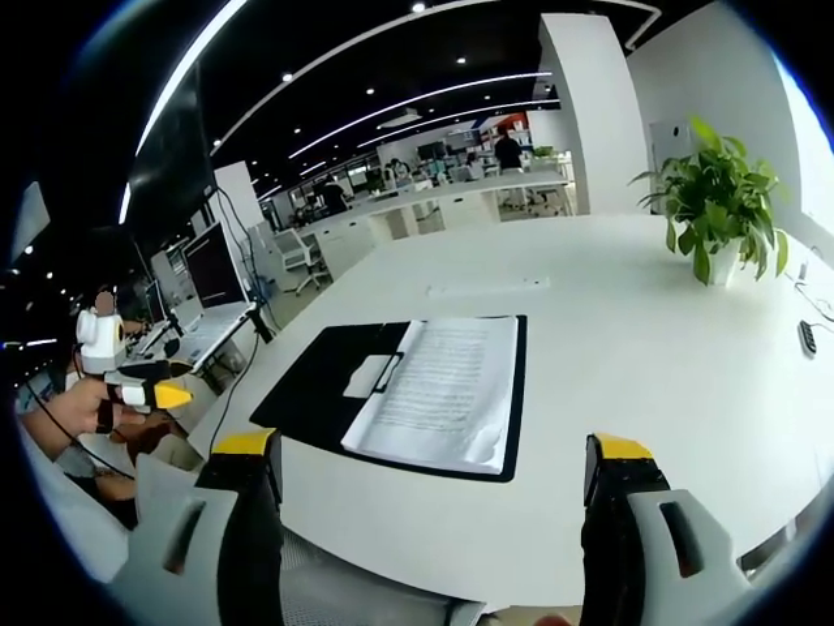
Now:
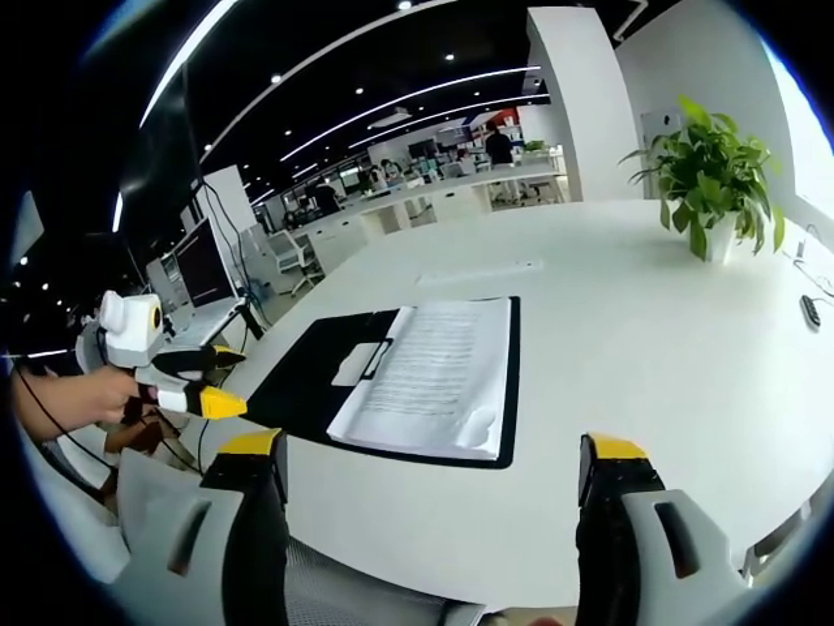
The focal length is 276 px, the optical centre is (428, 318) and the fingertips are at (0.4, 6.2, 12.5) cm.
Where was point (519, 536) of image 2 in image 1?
[521, 542]
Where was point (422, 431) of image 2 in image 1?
[433, 445]
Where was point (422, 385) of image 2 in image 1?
[433, 401]
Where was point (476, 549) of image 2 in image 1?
[481, 553]
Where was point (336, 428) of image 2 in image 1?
[350, 439]
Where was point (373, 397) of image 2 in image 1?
[385, 411]
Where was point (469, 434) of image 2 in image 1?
[476, 450]
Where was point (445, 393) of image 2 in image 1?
[454, 410]
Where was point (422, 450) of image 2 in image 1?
[433, 463]
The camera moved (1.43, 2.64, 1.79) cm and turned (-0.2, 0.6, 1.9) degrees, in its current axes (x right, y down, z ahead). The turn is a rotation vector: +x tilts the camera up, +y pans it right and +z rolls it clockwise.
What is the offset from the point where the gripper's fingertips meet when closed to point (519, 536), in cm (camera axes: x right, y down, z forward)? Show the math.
Match in image 1: (521, 542)
Lens distortion: too large to triangulate
Depth by eye ≈ 17.0 cm
Right of the camera ≈ 7.7 cm
Down from the camera ≈ 18.5 cm
Offset = (right, down, depth) − fingertips = (7.7, 18.5, 17.0) − (0.4, 6.2, 12.5) = (7.3, 12.3, 4.5) cm
Between the fingers? no
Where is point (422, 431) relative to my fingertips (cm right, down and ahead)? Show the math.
Match in image 1: (433, 445)
Lens distortion: too large to triangulate
Depth by eye ≈ 28.8 cm
Right of the camera ≈ -0.6 cm
Down from the camera ≈ 12.4 cm
Offset = (right, down, depth) − fingertips = (-0.6, 12.4, 28.8) − (0.4, 6.2, 12.5) = (-1.0, 6.2, 16.3) cm
Between the fingers? no
